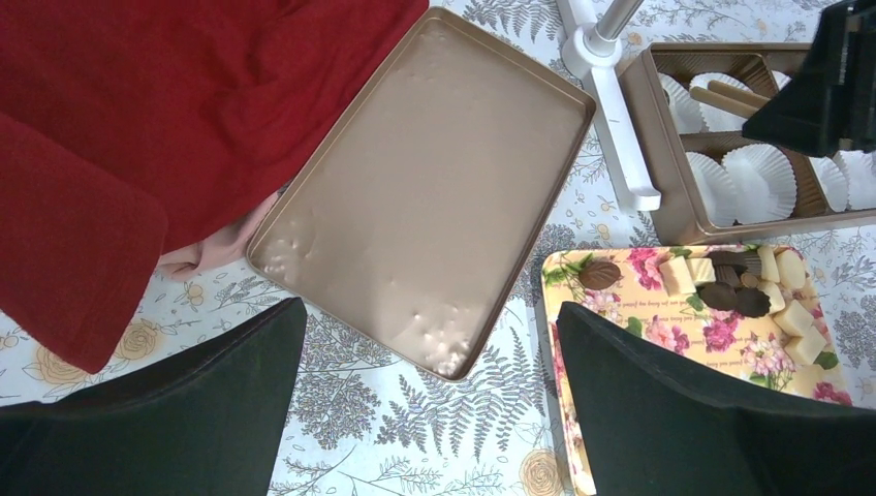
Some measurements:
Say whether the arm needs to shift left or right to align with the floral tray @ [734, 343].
Right
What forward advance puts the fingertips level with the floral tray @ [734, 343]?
12.2 centimeters
